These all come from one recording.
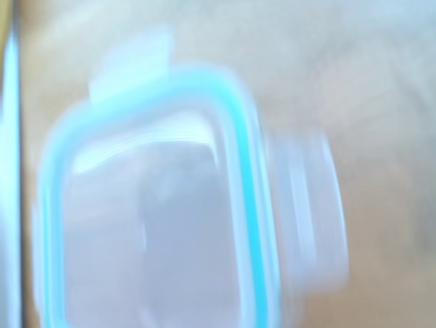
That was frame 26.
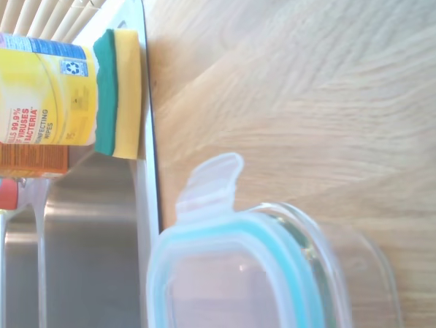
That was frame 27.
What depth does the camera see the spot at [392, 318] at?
~18.0 centimeters.
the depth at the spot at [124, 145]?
~38.0 centimeters.
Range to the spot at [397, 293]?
~17.8 centimeters.
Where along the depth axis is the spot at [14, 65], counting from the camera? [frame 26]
~37.2 centimeters.
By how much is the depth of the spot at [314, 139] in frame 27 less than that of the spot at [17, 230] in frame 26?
12.5 centimeters.
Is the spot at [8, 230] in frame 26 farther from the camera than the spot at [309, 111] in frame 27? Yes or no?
Yes.
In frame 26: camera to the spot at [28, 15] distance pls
~37.1 centimeters.
